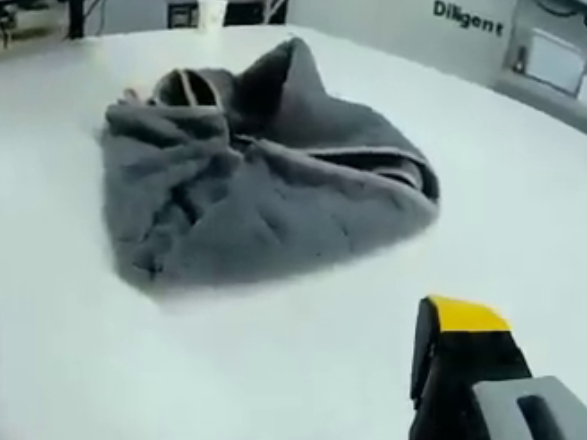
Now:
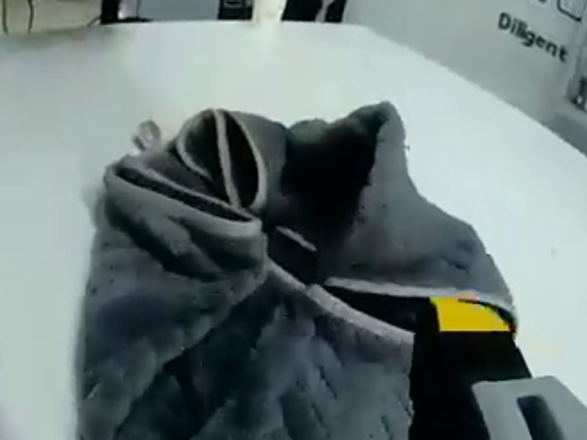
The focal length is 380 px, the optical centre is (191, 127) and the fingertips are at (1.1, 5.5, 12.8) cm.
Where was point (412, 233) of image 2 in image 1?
[328, 114]
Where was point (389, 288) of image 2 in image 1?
[318, 150]
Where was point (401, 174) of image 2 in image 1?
[315, 80]
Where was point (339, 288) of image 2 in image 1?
[279, 142]
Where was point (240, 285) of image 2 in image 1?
[213, 144]
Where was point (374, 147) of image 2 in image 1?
[291, 60]
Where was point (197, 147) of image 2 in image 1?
[169, 97]
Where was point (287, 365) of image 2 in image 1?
[255, 188]
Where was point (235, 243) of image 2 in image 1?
[204, 119]
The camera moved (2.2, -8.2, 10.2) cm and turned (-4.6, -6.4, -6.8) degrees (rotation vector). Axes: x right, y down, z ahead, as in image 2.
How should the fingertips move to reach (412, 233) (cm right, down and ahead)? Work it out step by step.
In image 1: (328, 114)
Lens distortion: too large to triangulate
Depth ≈ 18.5 cm
Right of the camera ≈ 12.6 cm
Down from the camera ≈ 6.1 cm
Offset = (right, down, depth) - fingertips = (12.6, 6.1, 18.5) - (1.1, 5.5, 12.8) = (11.5, 0.6, 5.7) cm
Between the fingers? no
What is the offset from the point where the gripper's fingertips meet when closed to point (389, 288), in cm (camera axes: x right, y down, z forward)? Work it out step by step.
In image 1: (318, 150)
Lens distortion: too large to triangulate
Depth ≈ 17.9 cm
Right of the camera ≈ 11.1 cm
Down from the camera ≈ 9.1 cm
Offset = (right, down, depth) - fingertips = (11.1, 9.1, 17.9) - (1.1, 5.5, 12.8) = (10.0, 3.6, 5.1) cm
Between the fingers? no
